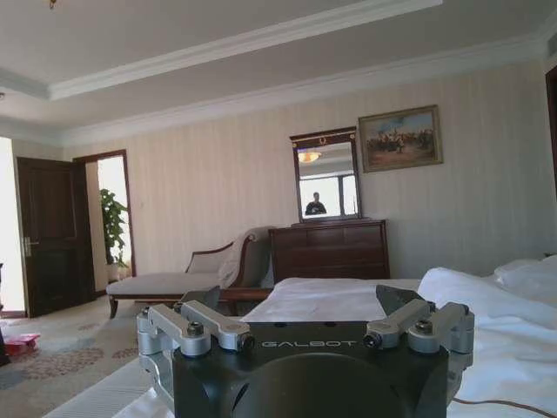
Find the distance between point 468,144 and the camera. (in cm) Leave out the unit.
336
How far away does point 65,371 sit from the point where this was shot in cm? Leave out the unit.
247
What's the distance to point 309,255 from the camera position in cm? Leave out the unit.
338
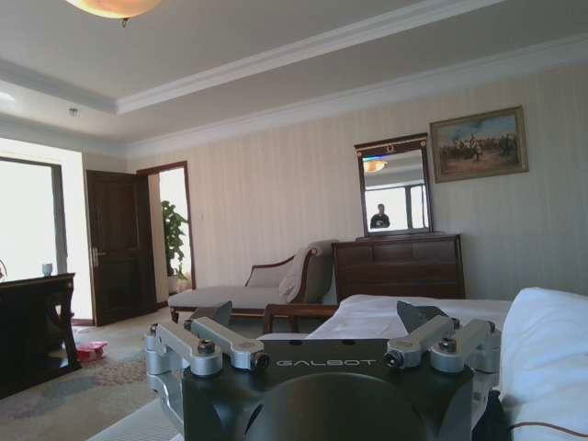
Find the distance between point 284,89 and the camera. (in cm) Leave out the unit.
369
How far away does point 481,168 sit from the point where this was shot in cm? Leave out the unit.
337
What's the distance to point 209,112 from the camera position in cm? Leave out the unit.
413
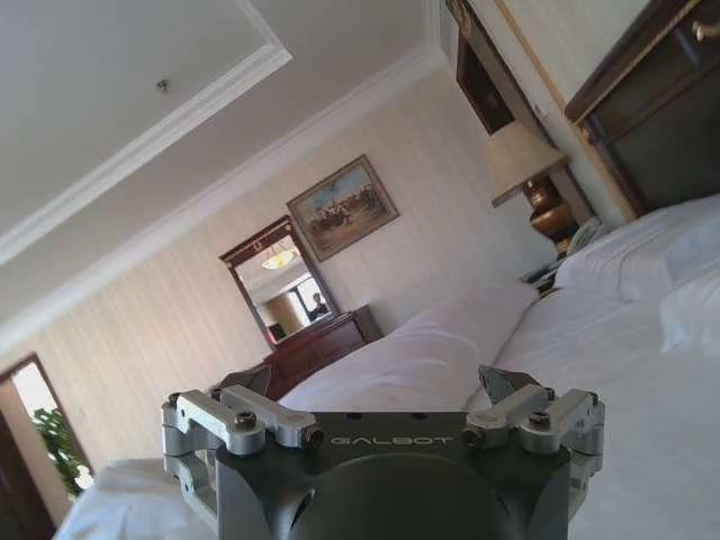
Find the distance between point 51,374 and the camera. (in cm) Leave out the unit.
437
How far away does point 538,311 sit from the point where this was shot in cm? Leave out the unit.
145
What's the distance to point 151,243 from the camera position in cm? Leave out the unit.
408
